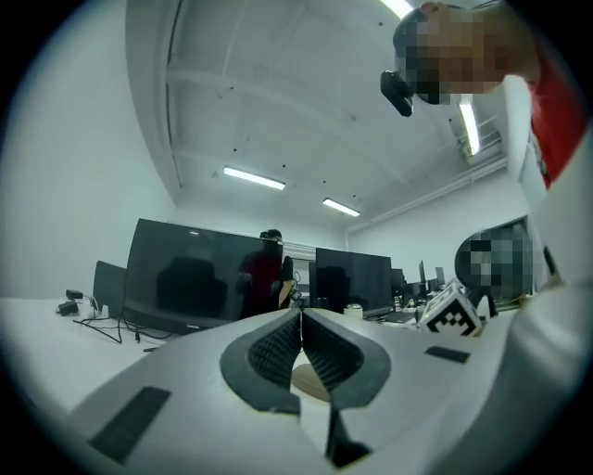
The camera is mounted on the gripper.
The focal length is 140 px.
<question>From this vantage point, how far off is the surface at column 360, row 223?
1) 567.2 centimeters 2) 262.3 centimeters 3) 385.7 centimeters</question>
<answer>3</answer>
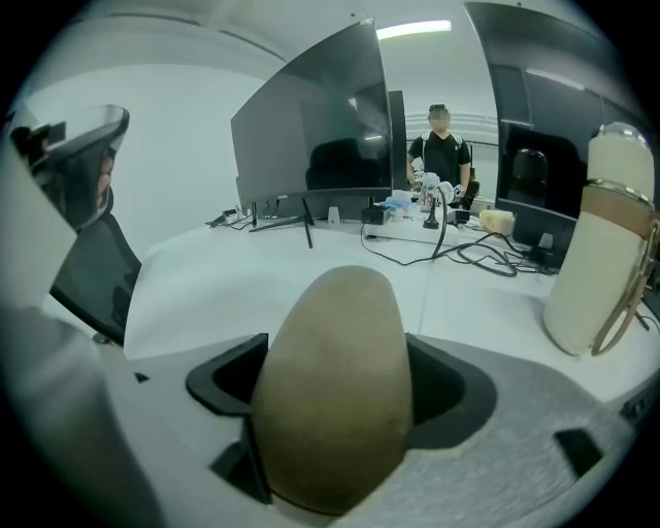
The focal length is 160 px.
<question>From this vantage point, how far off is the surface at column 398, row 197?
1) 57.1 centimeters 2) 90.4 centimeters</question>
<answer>1</answer>
